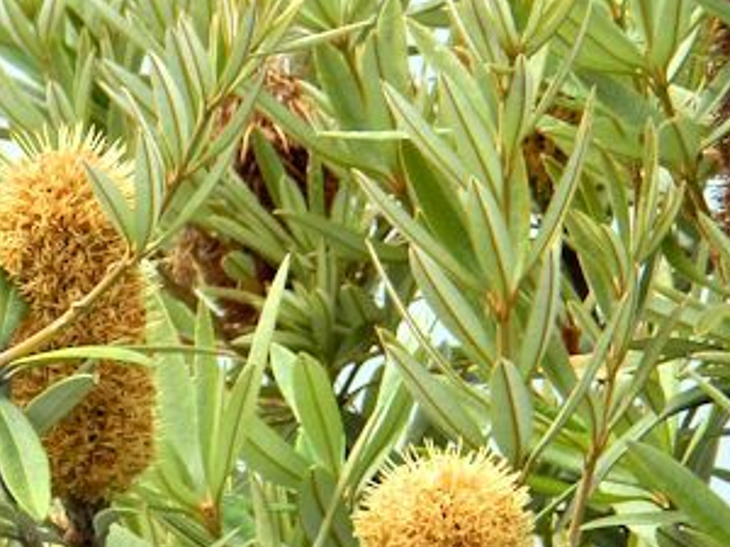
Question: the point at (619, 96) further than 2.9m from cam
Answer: no

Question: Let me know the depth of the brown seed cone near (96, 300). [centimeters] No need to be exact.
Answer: 108cm

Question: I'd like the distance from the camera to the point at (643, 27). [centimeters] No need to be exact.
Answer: 131cm

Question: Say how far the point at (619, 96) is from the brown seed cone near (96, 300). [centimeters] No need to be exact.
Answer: 31cm

